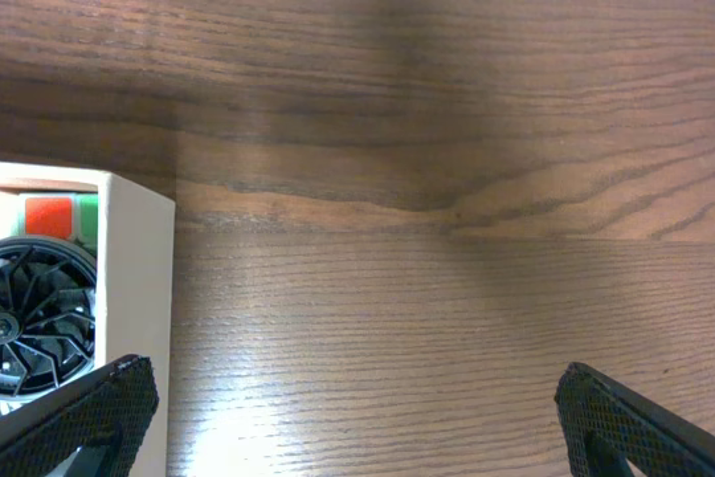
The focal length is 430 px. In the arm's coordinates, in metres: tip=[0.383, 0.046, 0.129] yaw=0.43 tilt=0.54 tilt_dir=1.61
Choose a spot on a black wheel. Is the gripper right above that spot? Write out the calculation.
Black wheel: at (15, 297)
Going straight down, the gripper lands at: (293, 319)
Offset right in the picture ≈ -0.093 m
Offset up in the picture ≈ 0.017 m
Picture right, in the arm's axes = (cos(yaw), sin(yaw)) = (cos(0.43), sin(0.43)) = (0.909, 0.417)
Picture up, in the arm's axes = (-sin(yaw), cos(yaw)) = (-0.417, 0.909)
Move = offset right * picture right + offset up * picture up = -0.093 * (0.909, 0.417) + 0.017 * (-0.417, 0.909) = (-0.092, -0.023) m
New position = tip + move = (0.383, 0.046) + (-0.092, -0.023) = (0.291, 0.023) m
Distance to move = sqrt((-0.092)^2 + (-0.023)^2) = 0.095 m
Lined up (within 0.02 m)? 0.095 >= 0.02, so no
